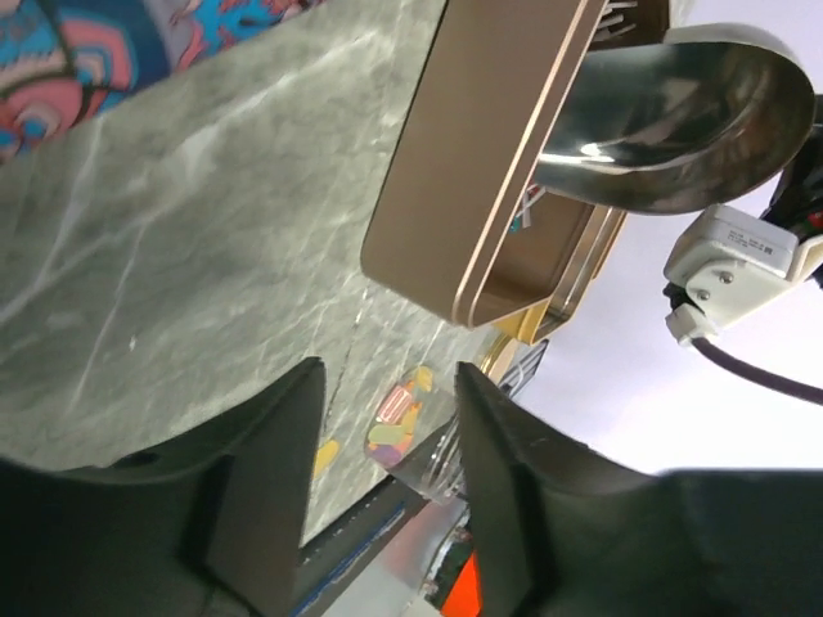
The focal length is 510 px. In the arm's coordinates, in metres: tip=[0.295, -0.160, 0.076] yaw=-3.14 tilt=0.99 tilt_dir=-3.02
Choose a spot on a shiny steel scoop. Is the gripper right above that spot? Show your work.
Shiny steel scoop: at (678, 125)
Spot straight below the gripper: (234, 285)
Error right in the picture: about 0.272 m
Error up in the picture: about -0.019 m (measured parallel to the ground, though from here the point appears above the landing spot)
Picture right, in the arm's axes = (cos(yaw), sin(yaw)) = (cos(-3.14), sin(-3.14)) = (-1.000, -0.002)
Picture up, in the arm's axes = (-sin(yaw), cos(yaw)) = (0.002, -1.000)
Move = error right * picture right + error up * picture up = 0.272 * (-1.000, -0.002) + (-0.019) * (0.002, -1.000) = (-0.272, 0.018) m
Goal = tip + move = (0.295, -0.160) + (-0.272, 0.018) = (0.023, -0.142) m
Distance to move = sqrt((-0.272)^2 + 0.018^2) = 0.273 m
Lined up (within 0.02 m)? 0.273 >= 0.02, so no
